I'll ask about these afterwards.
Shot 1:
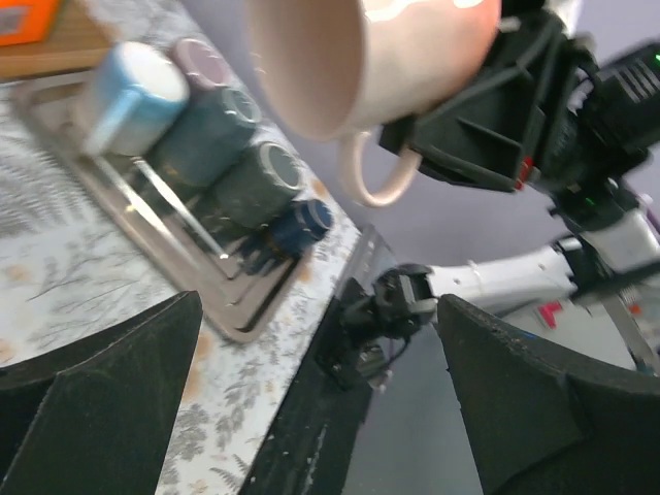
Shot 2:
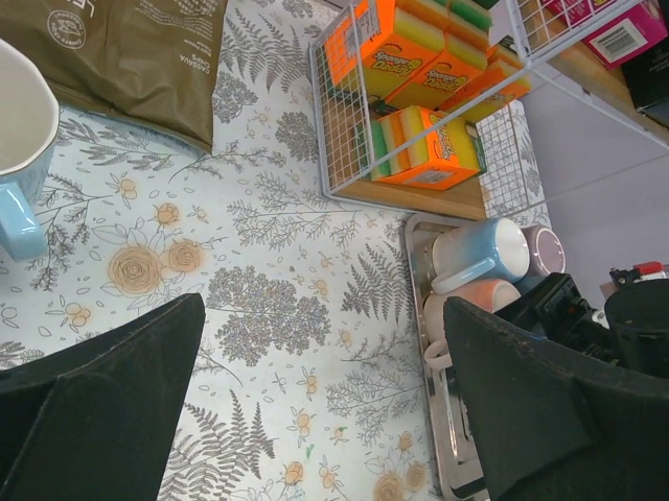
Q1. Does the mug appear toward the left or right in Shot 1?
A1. left

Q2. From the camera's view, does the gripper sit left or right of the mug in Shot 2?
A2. right

